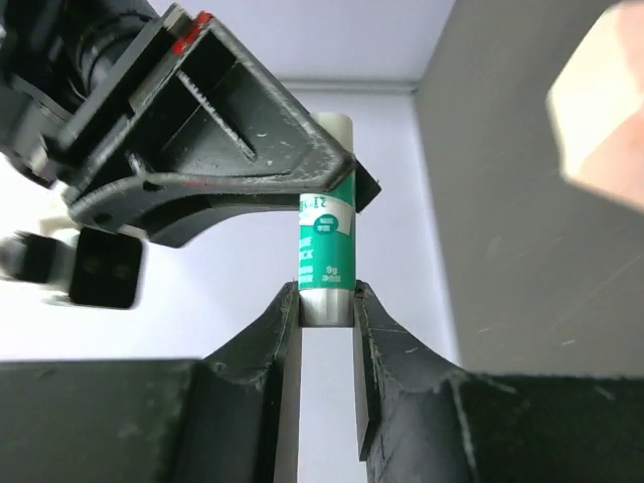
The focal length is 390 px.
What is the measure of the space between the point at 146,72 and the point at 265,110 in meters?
0.05

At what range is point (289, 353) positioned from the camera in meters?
0.09

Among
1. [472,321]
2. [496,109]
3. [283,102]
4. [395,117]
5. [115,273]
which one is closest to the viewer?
[283,102]

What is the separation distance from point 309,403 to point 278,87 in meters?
0.66

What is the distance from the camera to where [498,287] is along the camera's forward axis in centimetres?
57.4

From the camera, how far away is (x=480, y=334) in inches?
24.90

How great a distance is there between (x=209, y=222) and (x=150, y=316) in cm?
61.7

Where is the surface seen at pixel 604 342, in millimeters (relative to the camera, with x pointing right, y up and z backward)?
(272, -98, -381)

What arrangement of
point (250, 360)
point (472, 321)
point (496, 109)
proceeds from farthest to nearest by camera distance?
point (472, 321) > point (496, 109) > point (250, 360)

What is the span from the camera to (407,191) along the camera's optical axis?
0.86 metres

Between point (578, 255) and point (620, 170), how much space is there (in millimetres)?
99

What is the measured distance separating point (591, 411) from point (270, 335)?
2.79 inches

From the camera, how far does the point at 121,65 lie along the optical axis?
0.15 meters

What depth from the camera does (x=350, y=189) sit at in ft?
0.43

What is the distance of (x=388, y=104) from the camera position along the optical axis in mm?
944

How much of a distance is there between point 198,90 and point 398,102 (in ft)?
2.88

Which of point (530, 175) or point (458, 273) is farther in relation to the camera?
point (458, 273)

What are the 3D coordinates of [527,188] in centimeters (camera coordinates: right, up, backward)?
(25.3, 6.8, -49.3)

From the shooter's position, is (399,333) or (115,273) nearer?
(399,333)

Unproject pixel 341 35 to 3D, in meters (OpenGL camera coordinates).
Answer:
(0.030, 0.424, -0.802)

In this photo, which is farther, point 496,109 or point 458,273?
point 458,273

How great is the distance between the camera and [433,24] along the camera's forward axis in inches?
31.03

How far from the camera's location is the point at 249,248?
79.0cm
